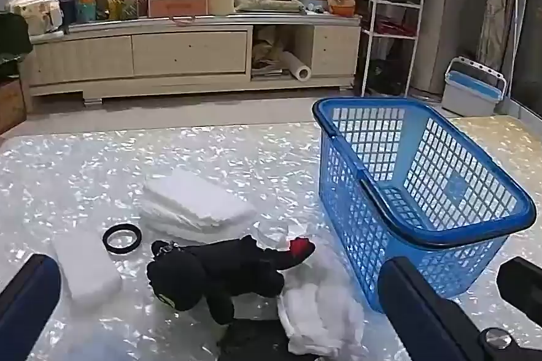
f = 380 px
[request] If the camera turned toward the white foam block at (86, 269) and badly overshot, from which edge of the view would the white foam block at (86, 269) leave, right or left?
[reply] right
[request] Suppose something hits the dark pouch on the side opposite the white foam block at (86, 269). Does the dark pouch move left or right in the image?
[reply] left
